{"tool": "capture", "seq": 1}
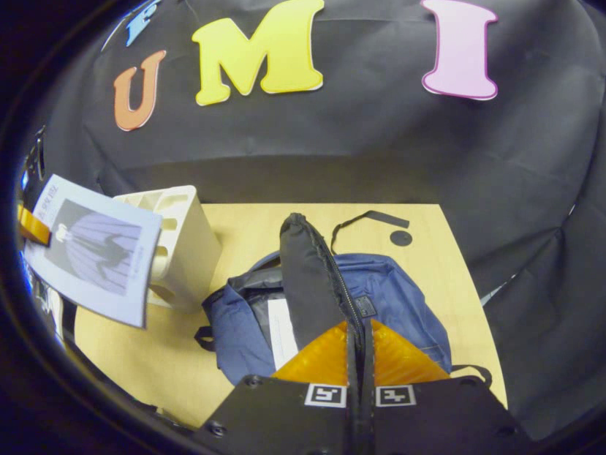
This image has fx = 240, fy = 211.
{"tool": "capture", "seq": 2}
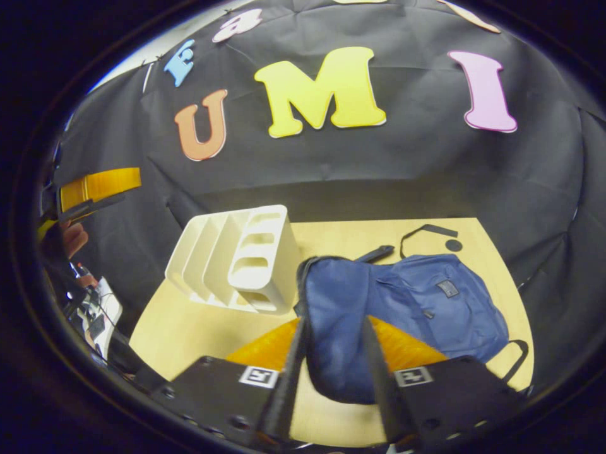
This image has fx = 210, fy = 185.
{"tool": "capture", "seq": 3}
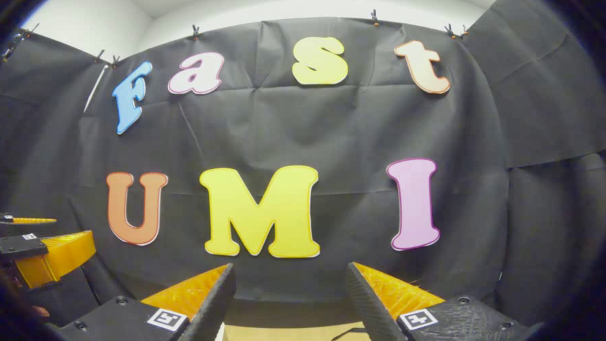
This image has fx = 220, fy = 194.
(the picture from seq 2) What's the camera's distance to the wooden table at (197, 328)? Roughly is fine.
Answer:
52 cm
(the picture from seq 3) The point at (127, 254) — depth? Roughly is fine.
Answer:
58 cm
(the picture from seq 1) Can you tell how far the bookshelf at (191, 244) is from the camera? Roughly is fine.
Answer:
50 cm
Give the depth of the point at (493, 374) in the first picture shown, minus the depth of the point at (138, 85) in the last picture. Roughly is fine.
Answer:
-48 cm
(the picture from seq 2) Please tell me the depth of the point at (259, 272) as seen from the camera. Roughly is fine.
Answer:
46 cm
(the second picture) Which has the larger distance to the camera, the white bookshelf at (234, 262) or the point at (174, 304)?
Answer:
the point at (174, 304)
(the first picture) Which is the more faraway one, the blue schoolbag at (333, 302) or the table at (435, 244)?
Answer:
the table
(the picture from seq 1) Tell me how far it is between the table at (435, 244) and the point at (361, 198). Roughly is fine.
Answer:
27 cm
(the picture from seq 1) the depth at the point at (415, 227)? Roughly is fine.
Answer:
60 cm
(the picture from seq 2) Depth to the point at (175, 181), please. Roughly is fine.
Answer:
88 cm
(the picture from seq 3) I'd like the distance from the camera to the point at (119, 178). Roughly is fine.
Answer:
63 cm
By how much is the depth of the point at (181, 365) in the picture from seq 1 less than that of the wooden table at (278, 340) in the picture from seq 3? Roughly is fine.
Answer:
16 cm
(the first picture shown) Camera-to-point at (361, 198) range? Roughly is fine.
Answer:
69 cm
